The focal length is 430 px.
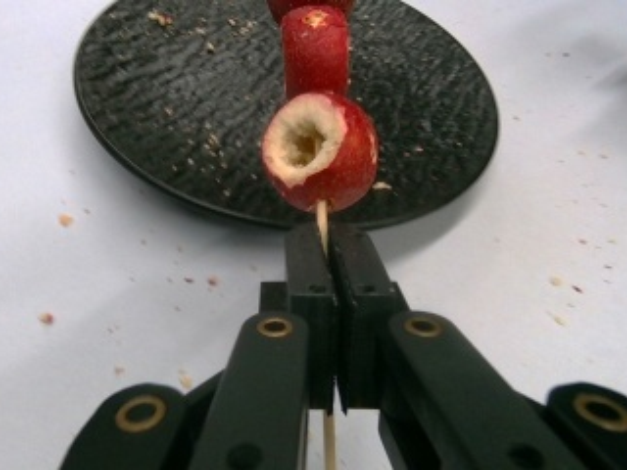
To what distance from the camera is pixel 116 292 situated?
0.493ft

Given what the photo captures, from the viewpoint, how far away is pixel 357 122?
9.6 cm

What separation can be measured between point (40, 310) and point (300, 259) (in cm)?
10.8

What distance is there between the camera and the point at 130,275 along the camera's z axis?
15.6 cm

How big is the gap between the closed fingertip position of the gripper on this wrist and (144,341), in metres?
0.072

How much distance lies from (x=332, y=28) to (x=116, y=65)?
139mm

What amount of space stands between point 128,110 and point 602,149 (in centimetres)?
25.9

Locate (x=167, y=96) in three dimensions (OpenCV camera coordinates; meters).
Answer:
(-0.069, -0.065, 0.196)

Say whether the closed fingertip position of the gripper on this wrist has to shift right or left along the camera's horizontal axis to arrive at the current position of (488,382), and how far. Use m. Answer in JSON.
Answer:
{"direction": "right", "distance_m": 0.023}

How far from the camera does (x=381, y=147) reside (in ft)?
0.676

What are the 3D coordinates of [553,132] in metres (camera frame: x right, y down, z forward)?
(0.140, -0.060, 0.259)

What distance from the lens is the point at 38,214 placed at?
0.162 meters

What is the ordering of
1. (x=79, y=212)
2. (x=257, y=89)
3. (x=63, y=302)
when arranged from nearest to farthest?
(x=63, y=302) < (x=79, y=212) < (x=257, y=89)

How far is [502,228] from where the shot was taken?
0.675 ft

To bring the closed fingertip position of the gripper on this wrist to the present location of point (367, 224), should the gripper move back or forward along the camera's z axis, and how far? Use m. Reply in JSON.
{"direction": "forward", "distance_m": 0.048}

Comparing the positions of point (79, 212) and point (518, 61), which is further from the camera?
point (518, 61)

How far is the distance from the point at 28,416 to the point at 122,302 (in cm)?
4.4

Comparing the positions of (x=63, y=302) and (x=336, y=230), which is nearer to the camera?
(x=336, y=230)

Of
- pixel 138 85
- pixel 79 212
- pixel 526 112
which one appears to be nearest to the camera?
pixel 79 212

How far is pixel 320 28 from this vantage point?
99 millimetres

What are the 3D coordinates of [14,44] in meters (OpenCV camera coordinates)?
(-0.163, -0.104, 0.218)

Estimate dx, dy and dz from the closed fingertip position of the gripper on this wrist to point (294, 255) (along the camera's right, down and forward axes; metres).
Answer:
(-0.005, -0.003, -0.021)

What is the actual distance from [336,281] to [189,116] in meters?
0.136

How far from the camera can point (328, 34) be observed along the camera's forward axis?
3.93 inches

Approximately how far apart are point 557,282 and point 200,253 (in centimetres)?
15.3

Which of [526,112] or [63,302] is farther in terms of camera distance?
[526,112]

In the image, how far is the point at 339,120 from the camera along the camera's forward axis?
95 mm
